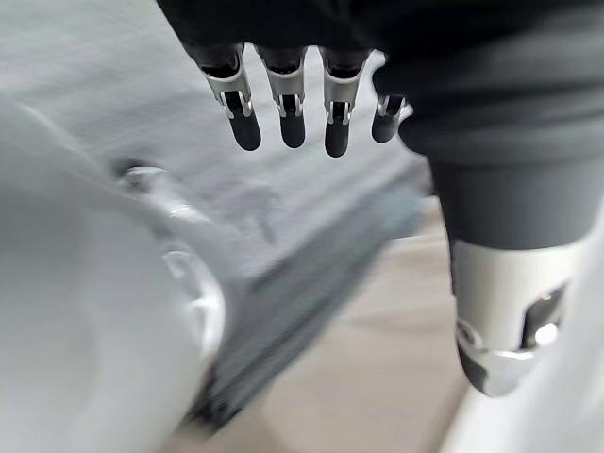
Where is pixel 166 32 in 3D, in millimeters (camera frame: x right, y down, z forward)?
(-257, -363, 512)

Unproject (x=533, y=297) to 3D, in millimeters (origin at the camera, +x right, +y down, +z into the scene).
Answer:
(50, 14, 64)

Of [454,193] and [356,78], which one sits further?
[356,78]

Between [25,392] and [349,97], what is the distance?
212mm

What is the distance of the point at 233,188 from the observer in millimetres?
642

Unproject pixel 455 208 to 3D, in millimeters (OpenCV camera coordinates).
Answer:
(32, -6, 63)

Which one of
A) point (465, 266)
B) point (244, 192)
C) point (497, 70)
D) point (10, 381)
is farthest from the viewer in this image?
point (244, 192)

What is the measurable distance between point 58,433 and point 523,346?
0.205 meters

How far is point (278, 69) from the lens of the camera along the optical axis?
137mm

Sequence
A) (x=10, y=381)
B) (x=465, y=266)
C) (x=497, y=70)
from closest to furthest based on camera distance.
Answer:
(x=497, y=70) < (x=465, y=266) < (x=10, y=381)

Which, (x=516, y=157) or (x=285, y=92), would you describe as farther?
(x=285, y=92)

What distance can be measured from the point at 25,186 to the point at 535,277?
0.739 ft

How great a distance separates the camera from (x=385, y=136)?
186 millimetres

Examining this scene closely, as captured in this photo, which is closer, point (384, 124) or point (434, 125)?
point (434, 125)

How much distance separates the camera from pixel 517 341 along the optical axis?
2.82 inches

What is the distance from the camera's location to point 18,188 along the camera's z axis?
15.0cm

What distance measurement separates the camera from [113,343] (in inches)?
6.58

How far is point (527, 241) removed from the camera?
58mm

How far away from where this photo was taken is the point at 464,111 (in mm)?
50

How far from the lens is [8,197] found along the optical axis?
144mm

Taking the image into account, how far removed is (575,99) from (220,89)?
0.132 m

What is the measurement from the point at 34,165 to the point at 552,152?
23.5 cm

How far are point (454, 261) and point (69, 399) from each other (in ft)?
0.631
